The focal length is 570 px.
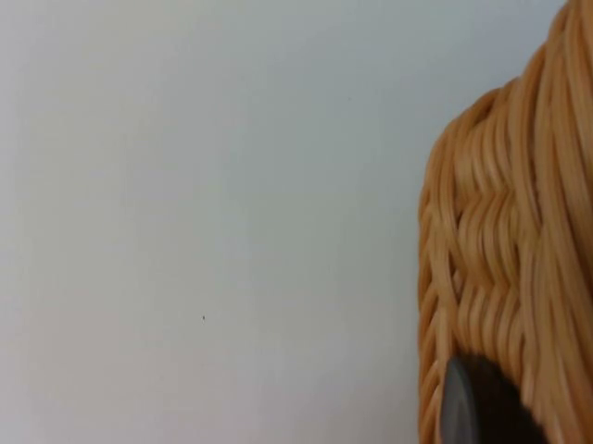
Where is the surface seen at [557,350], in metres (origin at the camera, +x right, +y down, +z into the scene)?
(0.045, 0.020, 0.099)

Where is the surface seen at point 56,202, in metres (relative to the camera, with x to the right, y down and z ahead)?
(-0.082, -0.010, 0.193)

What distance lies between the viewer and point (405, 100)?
0.254m

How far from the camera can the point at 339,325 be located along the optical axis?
23.3 cm

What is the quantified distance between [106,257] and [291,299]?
0.235ft

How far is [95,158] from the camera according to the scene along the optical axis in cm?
20.0

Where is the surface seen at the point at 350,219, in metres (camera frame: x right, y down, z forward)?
(0.021, -0.005, 0.238)

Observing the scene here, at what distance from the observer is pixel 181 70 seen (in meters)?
0.215

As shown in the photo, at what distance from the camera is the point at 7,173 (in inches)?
7.38

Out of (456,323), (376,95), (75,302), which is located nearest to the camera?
(456,323)

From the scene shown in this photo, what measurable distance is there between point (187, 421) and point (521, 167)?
0.488ft

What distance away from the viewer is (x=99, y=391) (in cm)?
19.4

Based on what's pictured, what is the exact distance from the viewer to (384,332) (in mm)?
241

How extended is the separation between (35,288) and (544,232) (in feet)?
0.513

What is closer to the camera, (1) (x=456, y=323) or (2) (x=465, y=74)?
(1) (x=456, y=323)

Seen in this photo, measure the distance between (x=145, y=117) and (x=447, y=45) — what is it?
0.145 meters

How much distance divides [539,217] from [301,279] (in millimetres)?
130

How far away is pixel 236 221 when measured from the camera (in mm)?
219

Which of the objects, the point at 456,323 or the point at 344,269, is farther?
the point at 344,269

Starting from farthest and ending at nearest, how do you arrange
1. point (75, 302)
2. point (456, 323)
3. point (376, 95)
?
1. point (376, 95)
2. point (75, 302)
3. point (456, 323)

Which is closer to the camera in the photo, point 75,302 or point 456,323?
point 456,323

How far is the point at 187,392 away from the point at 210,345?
0.060 ft

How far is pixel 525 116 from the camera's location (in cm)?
11.6
